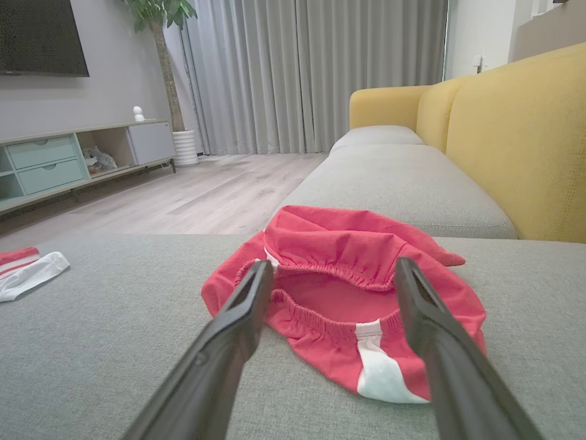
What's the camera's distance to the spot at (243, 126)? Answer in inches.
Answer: Somewhere near 156.2 in.
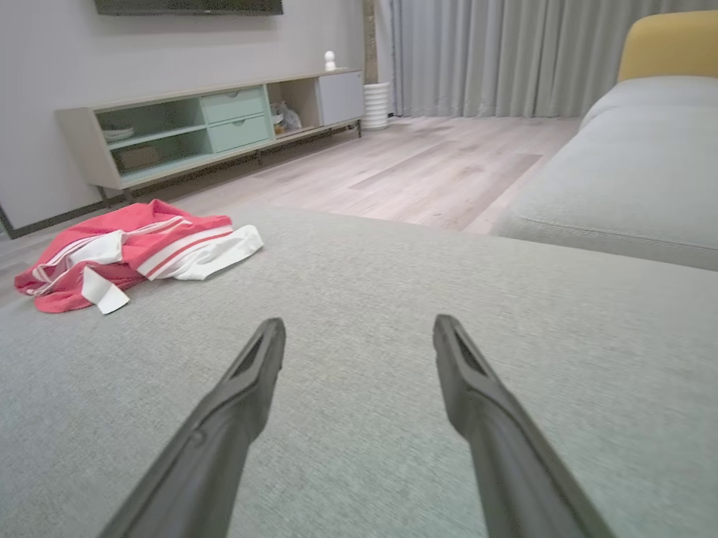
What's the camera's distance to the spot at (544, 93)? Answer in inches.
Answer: Somewhere near 125.6 in.
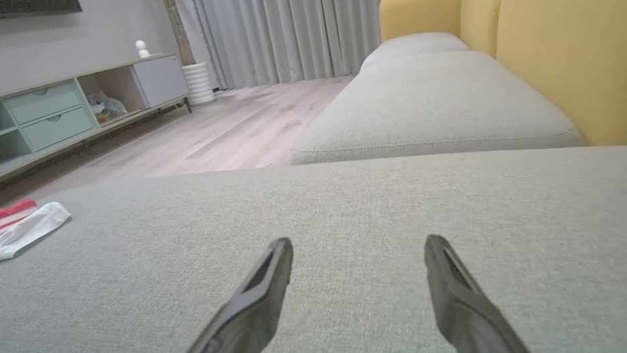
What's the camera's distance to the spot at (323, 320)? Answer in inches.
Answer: Somewhere near 7.9 in.
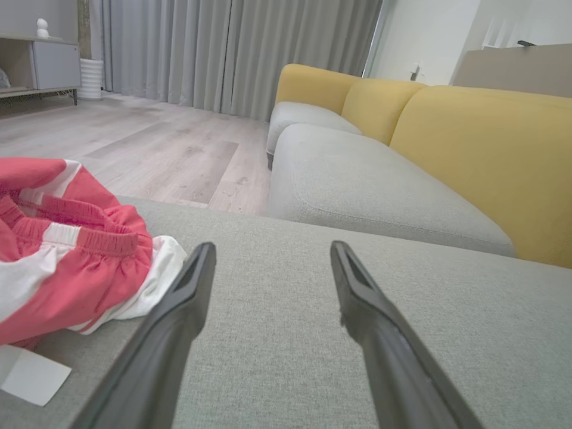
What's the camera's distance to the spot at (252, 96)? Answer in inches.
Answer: Somewhere near 137.9 in.
